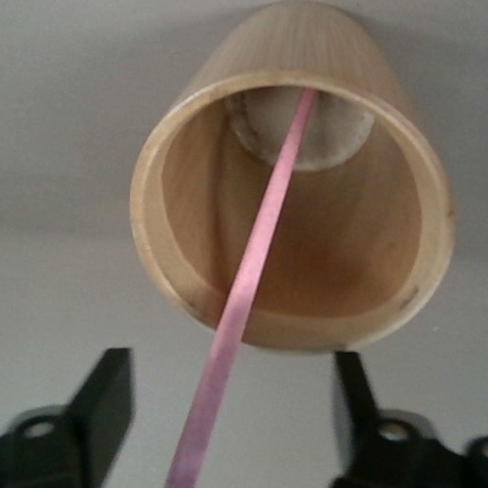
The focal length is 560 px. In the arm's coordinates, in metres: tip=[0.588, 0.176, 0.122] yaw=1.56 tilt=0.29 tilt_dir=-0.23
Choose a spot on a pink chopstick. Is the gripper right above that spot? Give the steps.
Pink chopstick: at (238, 318)
Going straight down, the gripper lands at: (263, 196)
Offset right in the picture ≈ 0.003 m
Offset up in the picture ≈ 0.024 m, ignoring height (the point only appears below the landing spot because of the viewpoint)
Picture right, in the arm's axes = (cos(yaw), sin(yaw)) = (cos(1.56), sin(1.56)) = (0.011, 1.000)
Picture up, in the arm's axes = (-sin(yaw), cos(yaw)) = (-1.000, 0.011)
Move = offset right * picture right + offset up * picture up = 0.003 * (0.011, 1.000) + 0.024 * (-1.000, 0.011) = (-0.024, 0.003) m
Target = tip + move = (0.588, 0.176) + (-0.024, 0.003) = (0.564, 0.179) m
Distance to move = sqrt((-0.024)^2 + 0.003^2) = 0.024 m
Lined up (within 0.02 m)? 0.024 >= 0.02, so no
